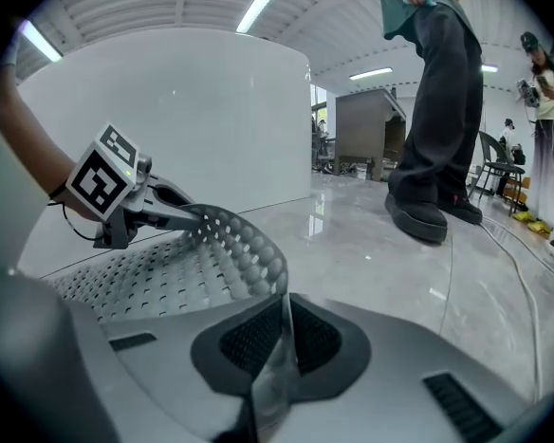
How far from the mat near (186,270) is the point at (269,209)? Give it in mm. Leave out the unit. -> 308
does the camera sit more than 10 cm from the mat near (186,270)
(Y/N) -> Y.
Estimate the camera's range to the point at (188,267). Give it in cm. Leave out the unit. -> 20.8
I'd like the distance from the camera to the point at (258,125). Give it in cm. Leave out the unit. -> 37.4
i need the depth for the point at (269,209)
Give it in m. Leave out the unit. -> 0.458
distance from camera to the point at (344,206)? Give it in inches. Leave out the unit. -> 17.9
